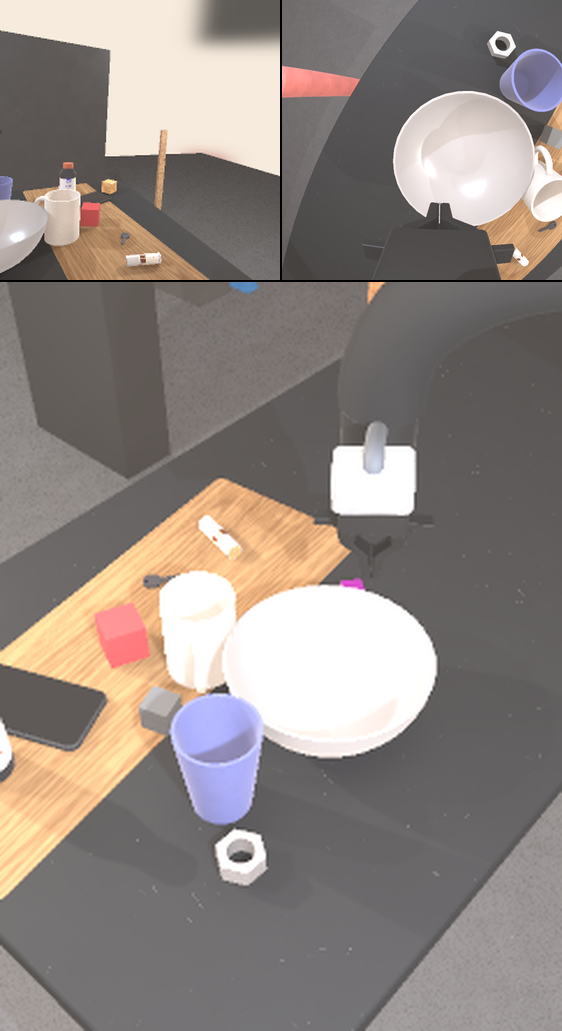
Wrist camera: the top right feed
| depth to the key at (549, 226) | 334 millimeters |
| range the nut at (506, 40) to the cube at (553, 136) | 174 millimeters |
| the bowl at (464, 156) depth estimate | 328 millimeters |
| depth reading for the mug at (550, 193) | 287 millimeters |
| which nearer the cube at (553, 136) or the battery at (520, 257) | the cube |
